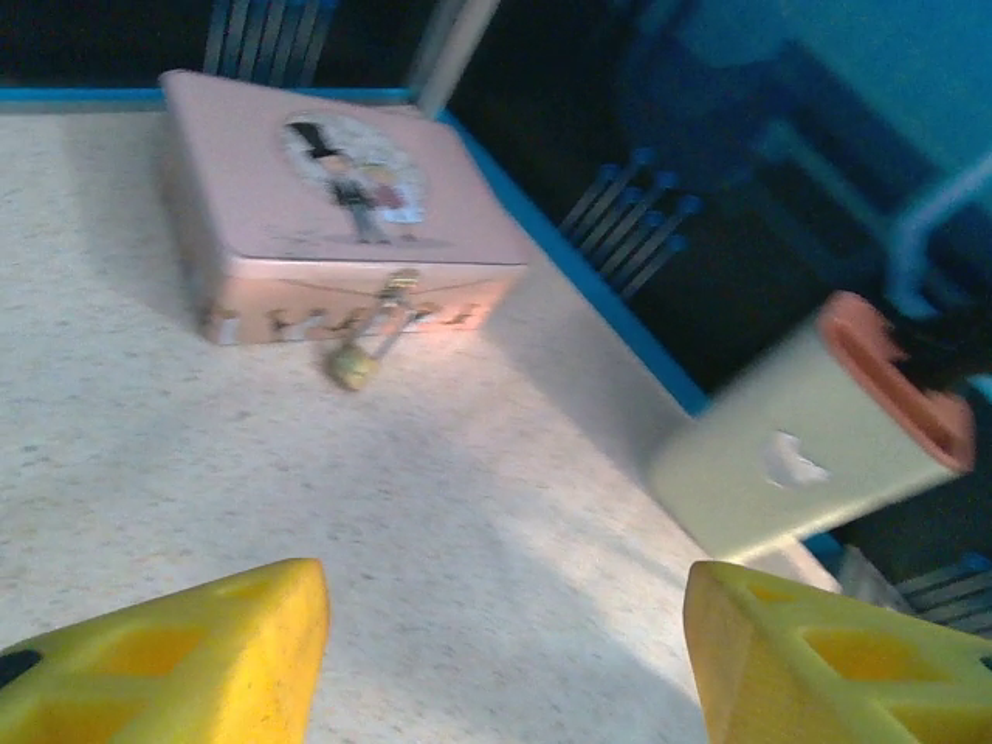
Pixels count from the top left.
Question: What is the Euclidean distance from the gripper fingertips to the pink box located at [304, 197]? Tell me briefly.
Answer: Around 0.366 m, I'd say.

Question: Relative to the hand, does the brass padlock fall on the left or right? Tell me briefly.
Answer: Going by the photo, left.

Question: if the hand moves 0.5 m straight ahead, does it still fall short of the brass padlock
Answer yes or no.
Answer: no

